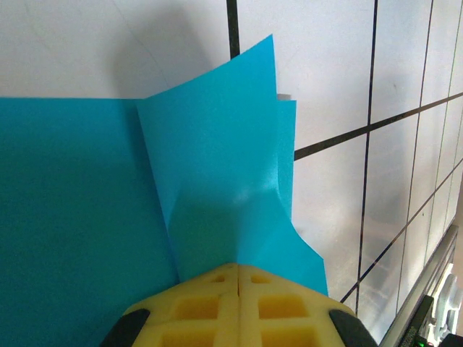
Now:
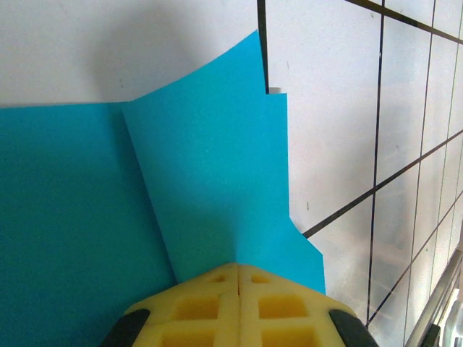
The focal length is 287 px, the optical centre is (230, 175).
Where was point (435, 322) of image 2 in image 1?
[429, 294]
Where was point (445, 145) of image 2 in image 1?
[446, 104]
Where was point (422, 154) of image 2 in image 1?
[421, 104]
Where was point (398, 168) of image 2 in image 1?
[395, 112]
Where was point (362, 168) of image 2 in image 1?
[355, 97]
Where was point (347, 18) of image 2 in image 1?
out of view
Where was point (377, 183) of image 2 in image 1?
[372, 121]
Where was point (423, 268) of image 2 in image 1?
[419, 234]
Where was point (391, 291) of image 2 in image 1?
[384, 251]
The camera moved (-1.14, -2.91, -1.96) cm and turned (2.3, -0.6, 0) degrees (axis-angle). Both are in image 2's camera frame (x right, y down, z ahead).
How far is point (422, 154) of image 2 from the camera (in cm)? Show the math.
Same point in image 1: (421, 104)
Lens distortion: small
Without the rotation = (421, 104) rotated by (-2.3, 0.6, 0) degrees = (424, 116)
Parallax in y = 116 − 154 = -38 px
Pixels from centre = 116 − 175 = -59 px
Depth = (focal length × move down − pixels from centre × move ahead) ÷ parallax = (287 × (-2.91) − (-59) × (-1.96)) ÷ (-38) = (-835.17 − 115.64) ÷ (-38) = -950.81 ÷ (-38) = 25.0 cm
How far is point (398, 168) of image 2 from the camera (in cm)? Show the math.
Same point in image 1: (395, 112)
Lens distortion: small
Without the rotation = (395, 112) rotated by (-2.3, 0.6, 0) degrees = (398, 124)
Parallax in y = 124 − 168 = -44 px
Pixels from centre = 124 − 175 = -51 px
Depth = (focal length × move down − pixels from centre × move ahead) ÷ parallax = (287 × (-2.91) − (-51) × (-1.96)) ÷ (-44) = (-835.17 − 99.96) ÷ (-44) = -935.13 ÷ (-44) = 21.3 cm
